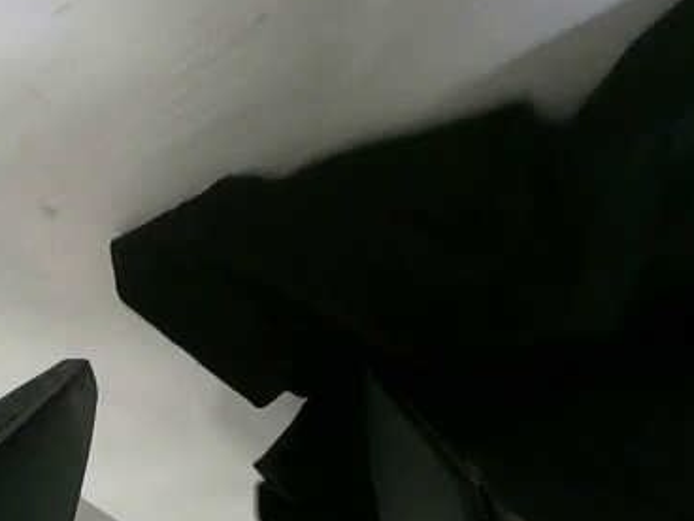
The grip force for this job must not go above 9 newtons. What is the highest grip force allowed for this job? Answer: The highest grip force allowed is 9 newtons.
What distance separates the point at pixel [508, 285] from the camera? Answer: 12.2 cm.
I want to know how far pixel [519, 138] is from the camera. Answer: 10.8 cm.
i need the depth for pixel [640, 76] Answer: 9.8 cm.
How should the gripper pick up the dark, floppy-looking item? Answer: Pinch a raised fold or loose edge gently and lift it slowly so it doesn't slip out.
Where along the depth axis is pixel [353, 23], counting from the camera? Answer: 10.2 cm.
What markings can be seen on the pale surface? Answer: A few faint smudges
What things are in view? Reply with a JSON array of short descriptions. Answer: ["black cloth-like item", "pale surface", "two gripper fingers"]
